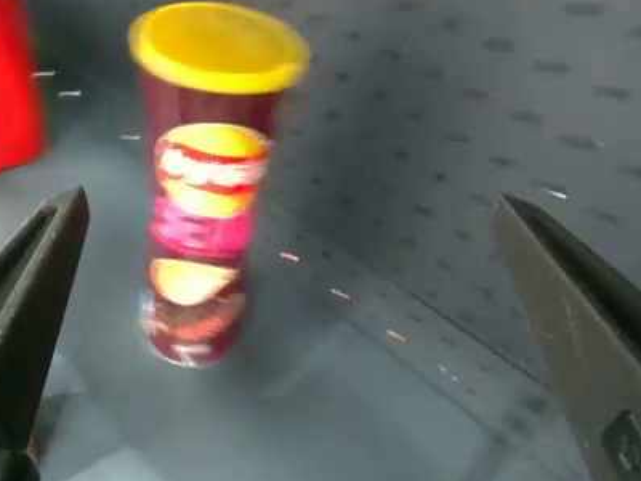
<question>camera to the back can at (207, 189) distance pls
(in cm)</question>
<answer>23</answer>
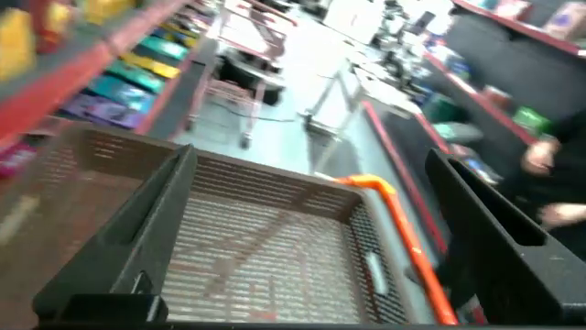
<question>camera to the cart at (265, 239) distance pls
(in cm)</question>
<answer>52</answer>
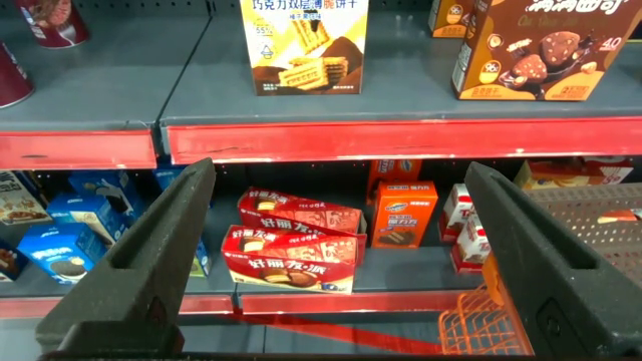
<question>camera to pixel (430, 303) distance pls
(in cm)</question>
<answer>66</answer>
